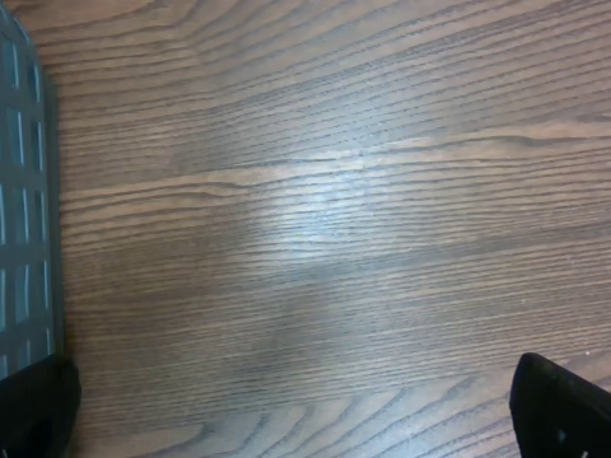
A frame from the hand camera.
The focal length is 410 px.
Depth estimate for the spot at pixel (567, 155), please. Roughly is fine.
29 centimetres

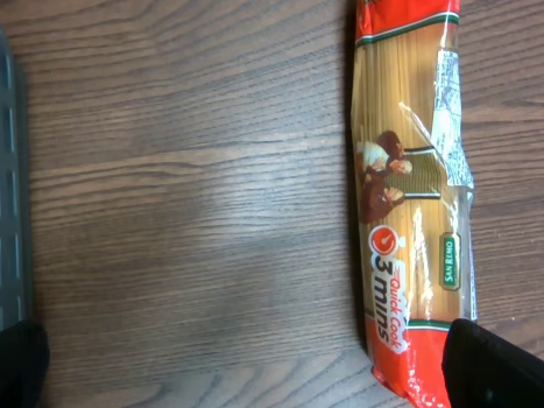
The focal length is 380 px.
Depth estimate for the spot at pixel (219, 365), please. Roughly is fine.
27 centimetres

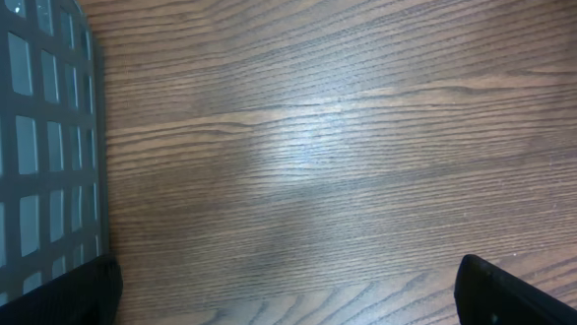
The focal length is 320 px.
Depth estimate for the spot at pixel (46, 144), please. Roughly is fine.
16 centimetres

